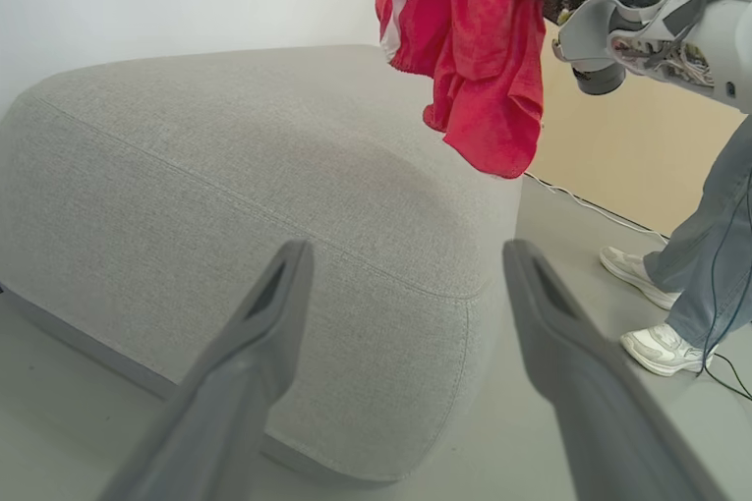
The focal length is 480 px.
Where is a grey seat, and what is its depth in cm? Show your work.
Pixel: (170, 162)
Opposite edges: (28, 90), (491, 344)
Apparent span = √((491 − 28)² + (344 − 90)²) = 528 px
True span ≈ 51.5 cm
Distance from the camera = focal length × true span / apparent span = 480 × 51.5 / 528 = 46.8 cm
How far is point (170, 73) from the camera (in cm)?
55.3
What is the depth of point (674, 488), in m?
0.056
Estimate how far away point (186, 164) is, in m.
0.435
